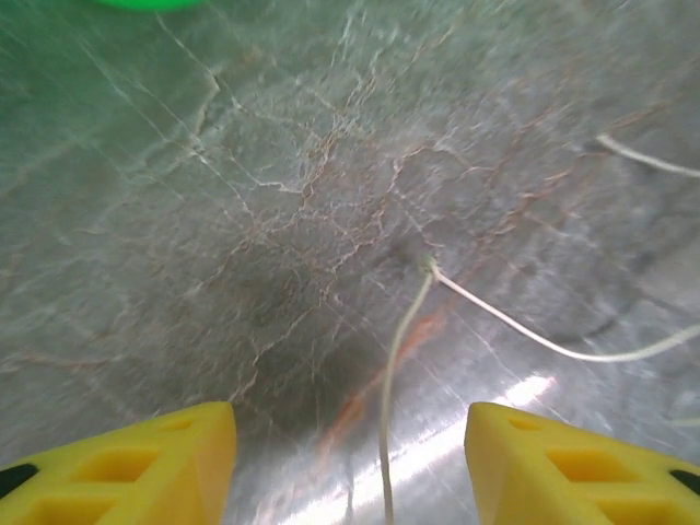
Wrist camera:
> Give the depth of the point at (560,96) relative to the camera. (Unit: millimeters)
142mm
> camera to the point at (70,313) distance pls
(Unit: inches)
4.5in
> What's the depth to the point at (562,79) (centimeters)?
14.3cm
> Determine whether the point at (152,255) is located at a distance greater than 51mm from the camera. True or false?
true
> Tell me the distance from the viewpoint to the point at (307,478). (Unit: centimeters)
12.3cm
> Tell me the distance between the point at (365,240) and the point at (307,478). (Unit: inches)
2.8in
